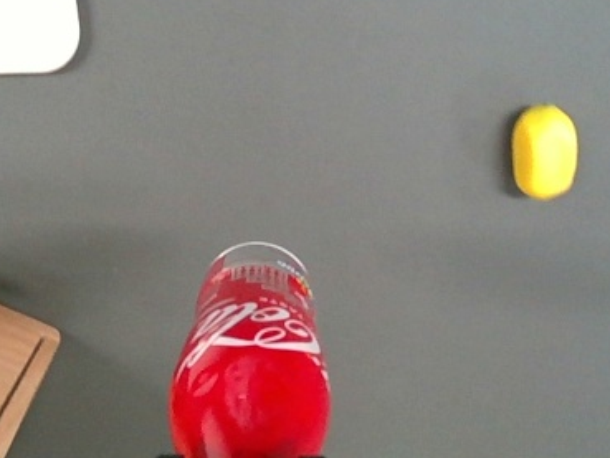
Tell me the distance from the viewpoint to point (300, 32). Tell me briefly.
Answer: Somewhere near 53.5cm.
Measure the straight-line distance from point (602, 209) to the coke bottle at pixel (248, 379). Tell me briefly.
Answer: About 54.5cm, straight-line.
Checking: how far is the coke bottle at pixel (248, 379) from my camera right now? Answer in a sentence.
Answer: Its depth is about 17.6cm.
